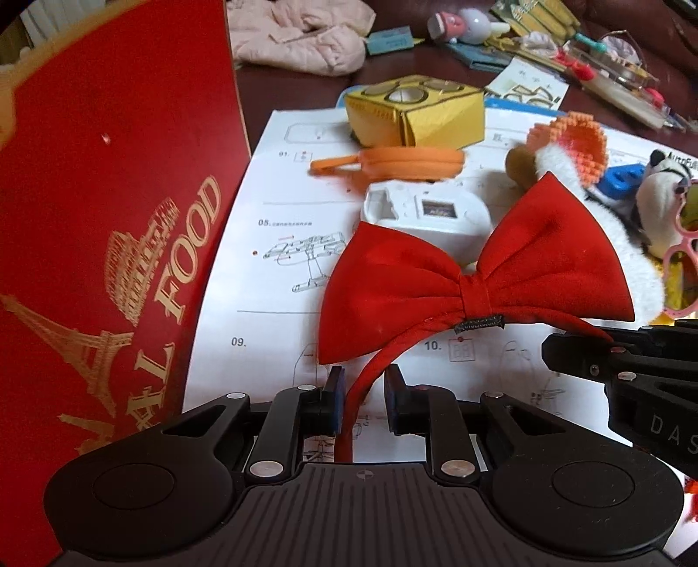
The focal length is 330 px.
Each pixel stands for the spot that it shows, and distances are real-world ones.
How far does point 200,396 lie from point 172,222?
0.120 m

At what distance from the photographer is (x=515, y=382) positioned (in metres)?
0.200

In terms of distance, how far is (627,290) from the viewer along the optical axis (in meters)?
0.123

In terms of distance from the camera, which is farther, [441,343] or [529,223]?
[441,343]

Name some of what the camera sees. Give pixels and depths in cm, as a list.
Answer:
- white instruction sheet (271, 244): 26.2 cm
- red box (114, 210): 12.4 cm
- red bow headband (476, 279): 14.3 cm

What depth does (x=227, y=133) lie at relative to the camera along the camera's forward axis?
0.245m

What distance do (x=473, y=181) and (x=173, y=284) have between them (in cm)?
28.1

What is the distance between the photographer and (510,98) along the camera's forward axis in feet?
1.419

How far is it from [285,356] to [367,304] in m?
0.089

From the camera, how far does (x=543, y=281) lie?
13.3 centimetres

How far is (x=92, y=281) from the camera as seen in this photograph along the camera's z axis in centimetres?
11.5

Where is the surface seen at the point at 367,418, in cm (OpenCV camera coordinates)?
(0.3, 7.7, 19.4)

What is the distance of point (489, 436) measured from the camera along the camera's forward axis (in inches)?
3.16

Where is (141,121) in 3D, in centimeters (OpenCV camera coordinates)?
(-12.0, -9.5, 12.8)

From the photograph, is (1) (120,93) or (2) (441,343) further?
(2) (441,343)

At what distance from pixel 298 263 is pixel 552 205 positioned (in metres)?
0.186

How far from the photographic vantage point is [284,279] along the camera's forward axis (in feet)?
0.806
